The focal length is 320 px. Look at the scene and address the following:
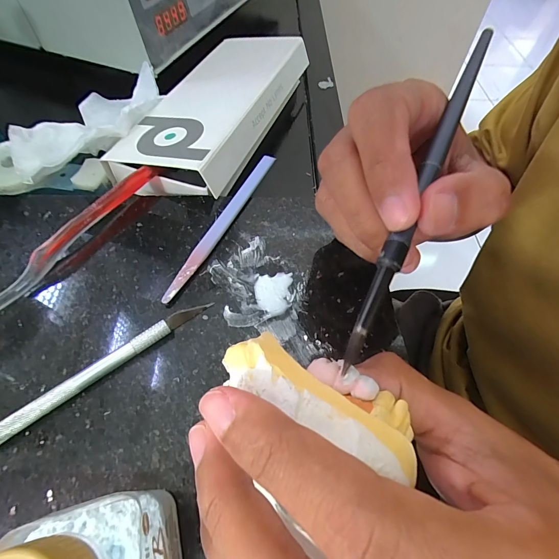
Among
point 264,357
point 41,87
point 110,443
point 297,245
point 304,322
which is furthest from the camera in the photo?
point 41,87

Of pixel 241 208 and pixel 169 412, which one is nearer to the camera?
pixel 169 412

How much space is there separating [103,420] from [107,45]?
1.030 feet

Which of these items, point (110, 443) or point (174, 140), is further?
point (174, 140)

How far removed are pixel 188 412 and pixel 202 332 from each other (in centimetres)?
4.0

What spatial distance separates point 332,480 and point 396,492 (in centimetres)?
1.3

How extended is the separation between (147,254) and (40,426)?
10.2 cm

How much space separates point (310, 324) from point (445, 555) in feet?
0.398

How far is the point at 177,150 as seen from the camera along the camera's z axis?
228 mm

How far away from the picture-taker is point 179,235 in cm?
20.7

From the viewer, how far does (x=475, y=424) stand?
108mm

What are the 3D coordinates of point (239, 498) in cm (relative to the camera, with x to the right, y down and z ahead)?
(-1.0, 5.2, 7.6)

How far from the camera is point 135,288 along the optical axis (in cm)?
18.6

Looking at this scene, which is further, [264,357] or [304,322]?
[304,322]

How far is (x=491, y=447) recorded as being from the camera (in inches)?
4.03

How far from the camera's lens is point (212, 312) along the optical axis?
0.585ft

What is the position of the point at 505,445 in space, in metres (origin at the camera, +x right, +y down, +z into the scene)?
(0.074, 0.055, 0.105)

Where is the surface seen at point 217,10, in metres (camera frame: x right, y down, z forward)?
(-0.069, -0.301, 0.357)

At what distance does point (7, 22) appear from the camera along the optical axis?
11.99 inches

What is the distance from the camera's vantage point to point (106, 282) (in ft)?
0.615

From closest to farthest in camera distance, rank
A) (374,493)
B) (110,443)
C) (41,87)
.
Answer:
(374,493)
(110,443)
(41,87)

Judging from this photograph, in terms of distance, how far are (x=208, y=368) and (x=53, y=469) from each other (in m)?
0.075

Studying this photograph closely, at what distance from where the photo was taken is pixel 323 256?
20.1cm
